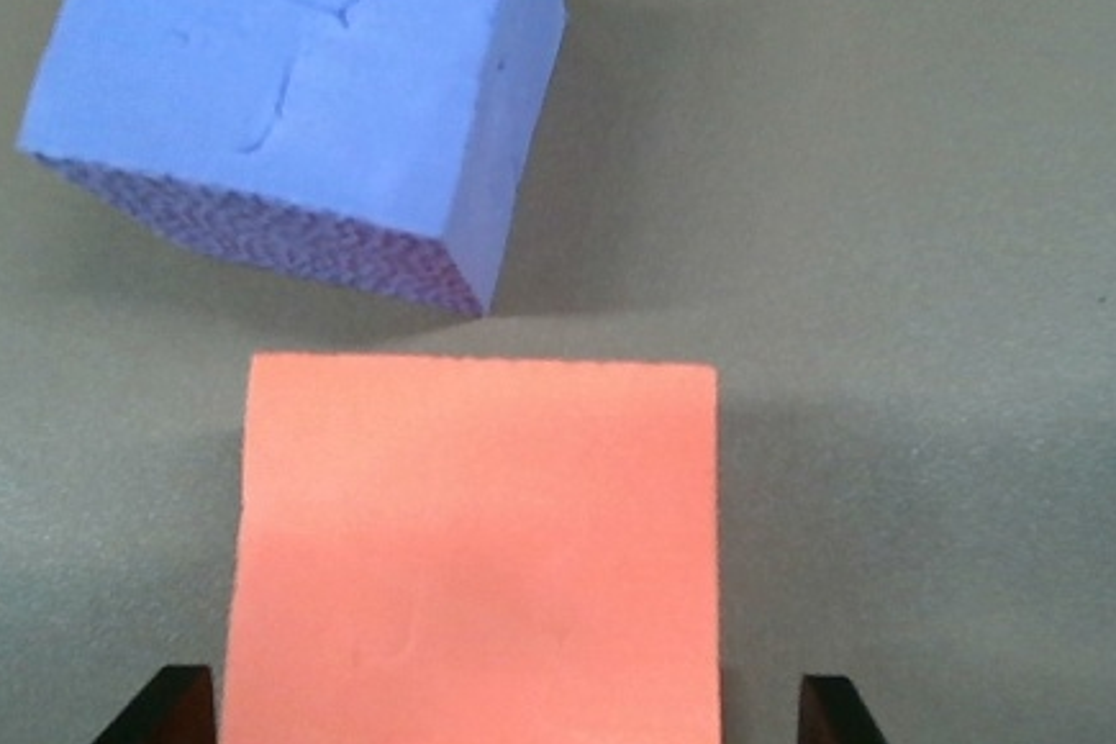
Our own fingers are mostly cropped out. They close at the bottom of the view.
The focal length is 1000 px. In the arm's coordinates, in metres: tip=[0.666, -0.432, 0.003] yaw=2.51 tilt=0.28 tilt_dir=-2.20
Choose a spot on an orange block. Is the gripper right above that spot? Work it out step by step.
Orange block: pixel (478, 593)
Where the gripper would land: (507, 722)
Gap right in the picture ≈ 0.000 m
Gap up in the picture ≈ 0.024 m
Picture right, in the arm's axes = (cos(yaw), sin(yaw)) = (cos(2.51), sin(2.51)) = (-0.807, 0.590)
Picture up, in the arm's axes = (-sin(yaw), cos(yaw)) = (-0.590, -0.807)
Move = gap right × picture right + gap up × picture up = 0.000 × (-0.807, 0.590) + 0.024 × (-0.590, -0.807) = (-0.014, -0.019) m
Goal = tip + move = (0.666, -0.432) + (-0.014, -0.019) = (0.652, -0.451) m
Distance to move = √((-0.014)² + (-0.019)²) = 0.024 m
Lined up (within 0.02 m)? 0.024 ≥ 0.02, so no
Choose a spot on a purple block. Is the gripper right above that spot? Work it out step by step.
Purple block: pixel (293, 29)
Where the gripper would land: (507, 722)
Gap right in the picture ≈ -0.024 m
Gap up in the picture ≈ 0.097 m
Picture right, in the arm's axes = (cos(yaw), sin(yaw)) = (cos(2.51), sin(2.51)) = (-0.807, 0.590)
Picture up, in the arm's axes = (-sin(yaw), cos(yaw)) = (-0.590, -0.807)
Move = gap right × picture right + gap up × picture up = -0.024 × (-0.807, 0.590) + 0.097 × (-0.590, -0.807) = (-0.038, -0.092) m
Goal = tip + move = (0.666, -0.432) + (-0.038, -0.092) = (0.628, -0.524) m
Distance to move = √((-0.038)² + (-0.092)²) = 0.100 m
Lined up (within 0.02 m)? 0.100 ≥ 0.02, so no
